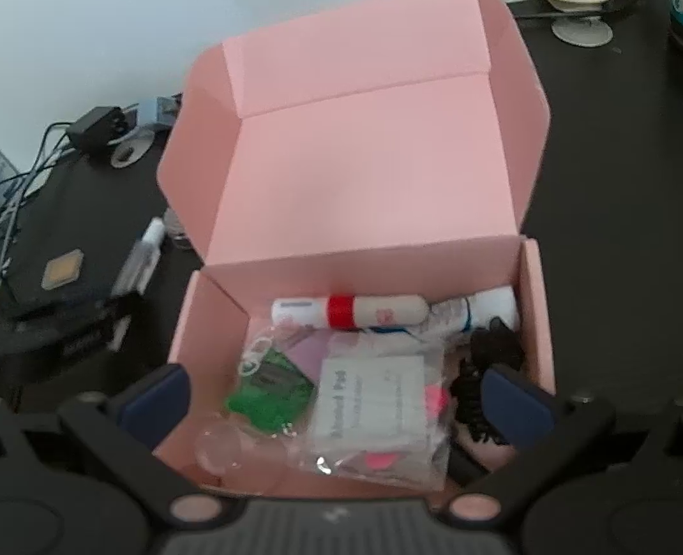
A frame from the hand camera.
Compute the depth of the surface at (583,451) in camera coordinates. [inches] The depth is 2.7in.
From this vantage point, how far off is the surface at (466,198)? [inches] It's about 8.6in away.
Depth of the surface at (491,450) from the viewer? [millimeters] It's 202mm away.
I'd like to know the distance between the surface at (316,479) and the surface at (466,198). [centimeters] It comes to 15.1cm.
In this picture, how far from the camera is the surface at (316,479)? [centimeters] The camera is 20.7cm from the surface at (316,479).
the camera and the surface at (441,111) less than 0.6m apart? yes
